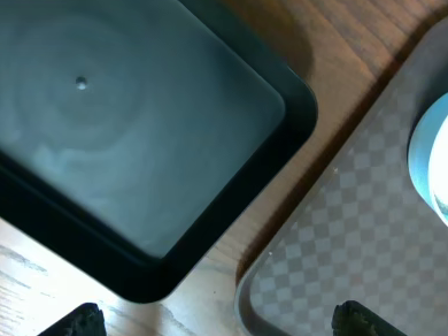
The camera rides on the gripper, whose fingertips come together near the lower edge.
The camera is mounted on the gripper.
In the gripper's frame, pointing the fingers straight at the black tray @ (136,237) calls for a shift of 6.2 cm left and 8.8 cm down.
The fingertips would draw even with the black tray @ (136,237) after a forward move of 17.3 cm.
